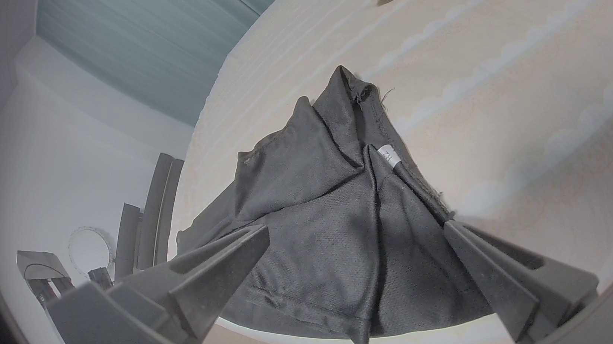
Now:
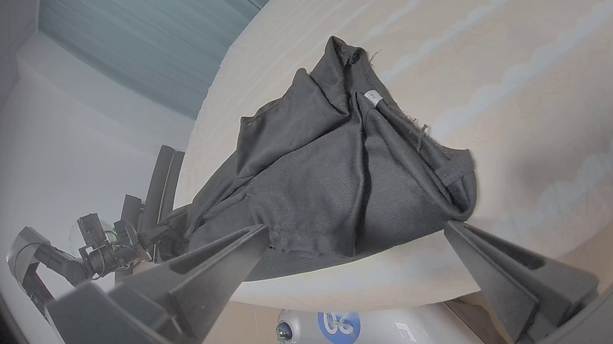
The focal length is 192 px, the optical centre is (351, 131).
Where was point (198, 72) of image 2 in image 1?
[196, 79]
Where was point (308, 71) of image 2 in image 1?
[311, 101]
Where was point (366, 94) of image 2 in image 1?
[380, 150]
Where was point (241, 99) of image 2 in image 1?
[237, 119]
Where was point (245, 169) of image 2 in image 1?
[243, 212]
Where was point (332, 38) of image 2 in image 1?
[339, 68]
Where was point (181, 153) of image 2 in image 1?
[179, 162]
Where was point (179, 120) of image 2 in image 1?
[177, 127]
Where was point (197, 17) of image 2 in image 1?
[195, 23]
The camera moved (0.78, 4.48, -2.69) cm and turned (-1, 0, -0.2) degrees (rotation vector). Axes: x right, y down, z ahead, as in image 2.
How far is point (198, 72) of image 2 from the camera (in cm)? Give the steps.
Match in image 1: (196, 79)
Lens distortion: too large to triangulate
Estimated depth ≈ 159.3 cm
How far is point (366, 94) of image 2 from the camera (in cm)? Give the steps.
Match in image 1: (380, 150)
Lens distortion: small
Without the rotation = (380, 150) rotated by (1, 0, 0.2) degrees = (380, 147)
Shift in y = 147 - 94 = 53 px
Pixels from centre = 147 - 131 = 16 px
Depth = (focal length * move down - pixels from centre * move ahead) / shift = (192 * 4.48 - 16 * (-2.69)) / 53 = (860.16 - (-43.04)) / 53 = 903.2 / 53 = 17.0 cm
